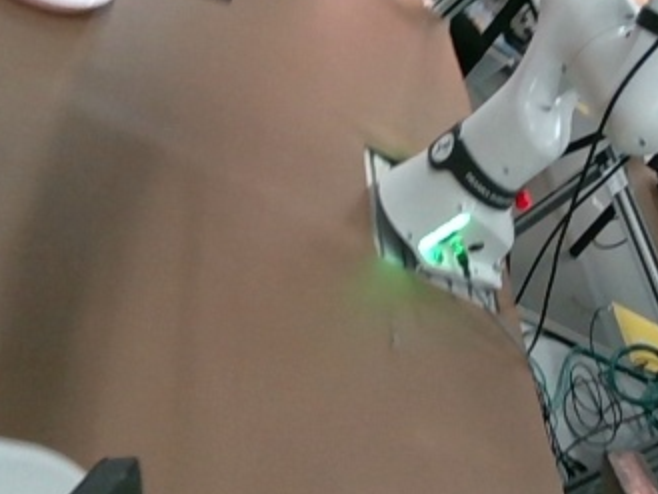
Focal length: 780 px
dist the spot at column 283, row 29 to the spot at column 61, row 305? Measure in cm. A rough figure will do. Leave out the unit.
63

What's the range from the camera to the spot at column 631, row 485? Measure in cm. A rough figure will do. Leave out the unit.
13

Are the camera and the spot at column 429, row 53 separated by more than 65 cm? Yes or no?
yes

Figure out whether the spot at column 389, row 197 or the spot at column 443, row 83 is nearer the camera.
spot at column 389, row 197

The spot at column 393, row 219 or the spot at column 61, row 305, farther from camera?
spot at column 393, row 219

